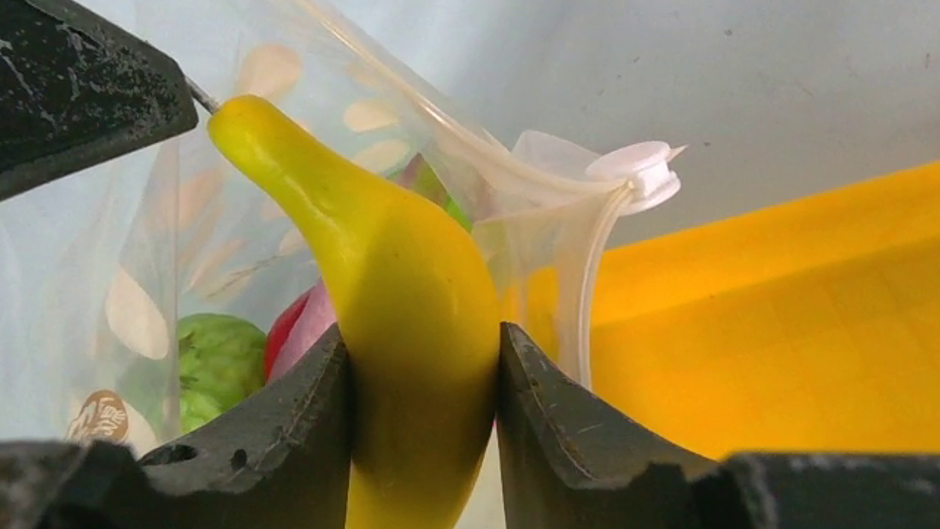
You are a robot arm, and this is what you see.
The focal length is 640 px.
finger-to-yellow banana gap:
4 centimetres
